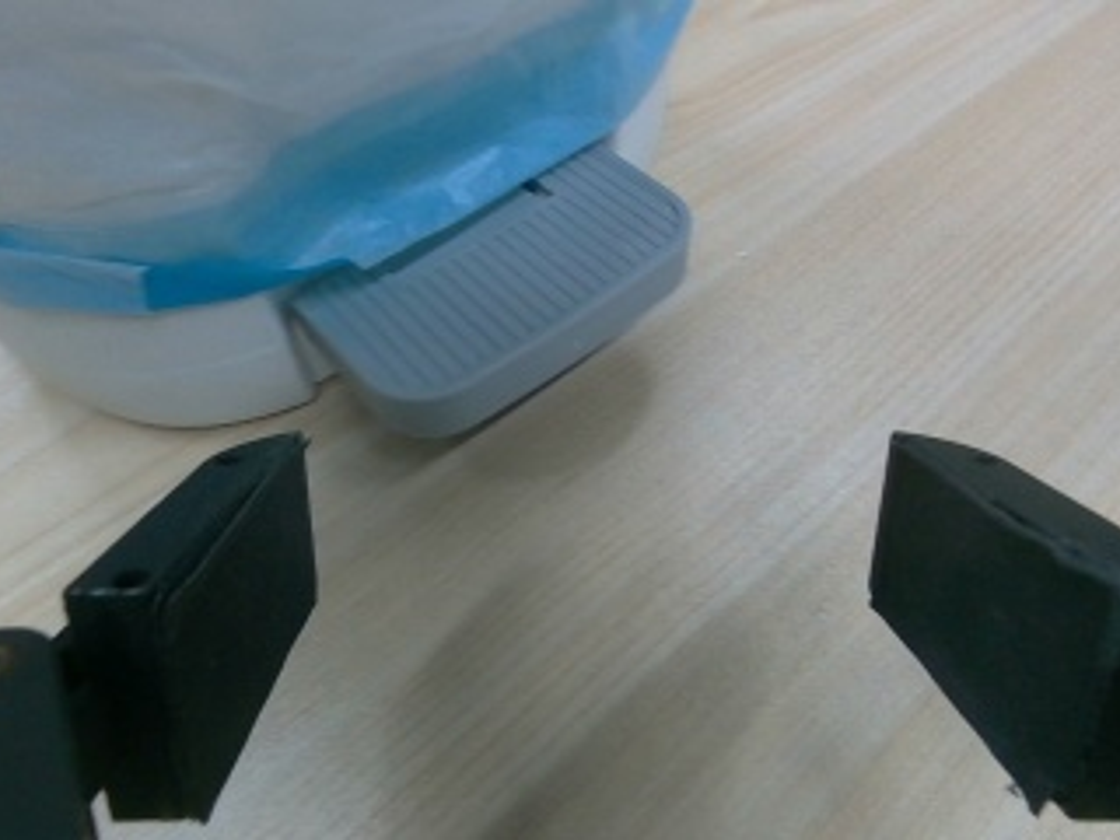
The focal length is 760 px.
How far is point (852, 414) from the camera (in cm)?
15.2
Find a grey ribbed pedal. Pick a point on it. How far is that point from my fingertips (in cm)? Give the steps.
Where the fingertips would meet: pixel (597, 470), depth: about 11.4 cm
Grey ribbed pedal: pixel (498, 306), depth: about 13.1 cm
Forward = object depth - fingertip depth = 13.1 - 11.4 = 1.7 cm
Right of the fingertips: about -1.5 cm
Down from the fingertips: about -2.7 cm
Distance = sqrt(forward^2 + right^2 + down^2) = sqrt(1.7^2 + (-1.5)^2 + (-2.7)^2) = 3.5 cm
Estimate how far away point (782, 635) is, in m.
0.128
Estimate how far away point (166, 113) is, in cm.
9.7
